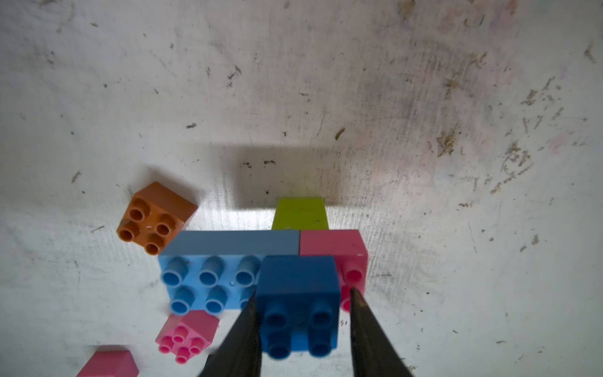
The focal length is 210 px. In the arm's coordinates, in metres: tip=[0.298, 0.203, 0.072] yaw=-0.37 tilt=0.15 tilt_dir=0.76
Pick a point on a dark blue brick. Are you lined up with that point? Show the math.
Dark blue brick: pixel (298, 300)
Where the gripper would land: (308, 304)
Error right in the image ~ -0.004 m
Error up in the image ~ 0.017 m
Image right, in the arm's axes = (cos(yaw), sin(yaw)) = (cos(-0.37), sin(-0.37)) = (0.932, -0.362)
Image up, in the arm's axes = (-sin(yaw), cos(yaw)) = (0.362, 0.932)
Move = error right * image right + error up * image up = -0.004 * (0.932, -0.362) + 0.017 * (0.362, 0.932) = (0.002, 0.017) m
New position = tip + move = (0.298, 0.203) + (0.002, 0.017) = (0.300, 0.220) m
Length of the move = sqrt(0.002**2 + 0.017**2) = 0.017 m
Lined up (within 0.02 m)? 0.017 < 0.02, so yes
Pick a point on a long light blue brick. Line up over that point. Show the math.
Long light blue brick: pixel (209, 280)
Where the gripper would land: (308, 304)
Error right in the image ~ -0.044 m
Error up in the image ~ 0.010 m
Image right, in the arm's axes = (cos(yaw), sin(yaw)) = (cos(-0.37), sin(-0.37)) = (0.932, -0.362)
Image up, in the arm's axes = (-sin(yaw), cos(yaw)) = (0.362, 0.932)
Move = error right * image right + error up * image up = -0.044 * (0.932, -0.362) + 0.010 * (0.362, 0.932) = (-0.037, 0.025) m
New position = tip + move = (0.298, 0.203) + (-0.037, 0.025) = (0.261, 0.228) m
Length of the move = sqrt((-0.037)**2 + 0.025**2) = 0.045 m
Lined up before moving (within 0.02 m)? 0.045 >= 0.02, so no
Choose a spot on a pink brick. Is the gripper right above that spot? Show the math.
Pink brick: pixel (333, 243)
Where the gripper would land: (308, 304)
Error right in the image ~ 0.012 m
Error up in the image ~ 0.023 m
Image right, in the arm's axes = (cos(yaw), sin(yaw)) = (cos(-0.37), sin(-0.37)) = (0.932, -0.362)
Image up, in the arm's axes = (-sin(yaw), cos(yaw)) = (0.362, 0.932)
Move = error right * image right + error up * image up = 0.012 * (0.932, -0.362) + 0.023 * (0.362, 0.932) = (0.020, 0.017) m
New position = tip + move = (0.298, 0.203) + (0.020, 0.017) = (0.318, 0.220) m
Length of the move = sqrt(0.020**2 + 0.017**2) = 0.026 m
Lined up (within 0.02 m)? 0.026 >= 0.02, so no
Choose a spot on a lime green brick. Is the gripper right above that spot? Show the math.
Lime green brick: pixel (300, 214)
Where the gripper would land: (308, 304)
Error right in the image ~ -0.003 m
Error up in the image ~ 0.020 m
Image right, in the arm's axes = (cos(yaw), sin(yaw)) = (cos(-0.37), sin(-0.37)) = (0.932, -0.362)
Image up, in the arm's axes = (-sin(yaw), cos(yaw)) = (0.362, 0.932)
Move = error right * image right + error up * image up = -0.003 * (0.932, -0.362) + 0.020 * (0.362, 0.932) = (0.004, 0.020) m
New position = tip + move = (0.298, 0.203) + (0.004, 0.020) = (0.302, 0.223) m
Length of the move = sqrt(0.004**2 + 0.020**2) = 0.02040 m
Lined up (within 0.02 m)? 0.02040 >= 0.02, so no
